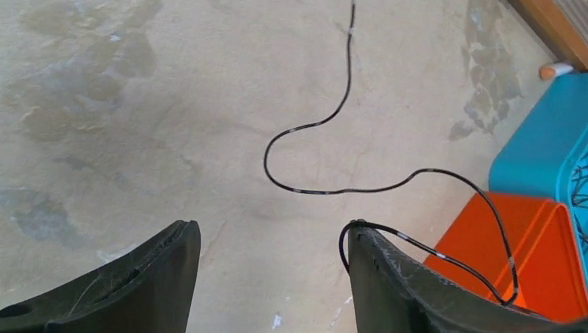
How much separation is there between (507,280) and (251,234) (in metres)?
0.163

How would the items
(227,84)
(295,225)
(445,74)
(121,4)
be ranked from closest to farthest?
(121,4), (227,84), (295,225), (445,74)

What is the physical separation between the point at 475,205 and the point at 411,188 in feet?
0.238

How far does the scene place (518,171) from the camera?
0.336 m

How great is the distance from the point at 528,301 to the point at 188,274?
37.8 centimetres

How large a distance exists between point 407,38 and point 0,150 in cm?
23.2

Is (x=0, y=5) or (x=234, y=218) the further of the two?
(x=234, y=218)

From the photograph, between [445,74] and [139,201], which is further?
[445,74]

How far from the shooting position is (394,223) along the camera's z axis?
282 millimetres

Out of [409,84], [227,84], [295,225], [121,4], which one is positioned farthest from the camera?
[409,84]

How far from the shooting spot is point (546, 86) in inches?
16.11

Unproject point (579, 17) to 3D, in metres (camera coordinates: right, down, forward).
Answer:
(0.299, -0.156, 0.442)

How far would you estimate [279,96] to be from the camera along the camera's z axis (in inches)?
8.61

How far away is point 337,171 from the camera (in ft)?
0.810

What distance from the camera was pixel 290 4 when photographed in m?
0.219

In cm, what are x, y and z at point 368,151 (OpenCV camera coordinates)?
(4.5, -0.9, 26.2)

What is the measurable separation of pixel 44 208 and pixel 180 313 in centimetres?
7.3

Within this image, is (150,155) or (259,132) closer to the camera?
(150,155)

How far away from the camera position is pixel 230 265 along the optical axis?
0.208 meters

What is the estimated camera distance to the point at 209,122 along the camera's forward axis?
0.196m

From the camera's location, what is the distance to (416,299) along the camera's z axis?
79 millimetres

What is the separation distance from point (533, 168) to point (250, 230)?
0.238 meters

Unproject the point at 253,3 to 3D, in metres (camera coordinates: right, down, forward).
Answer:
(-0.020, -0.079, 0.205)
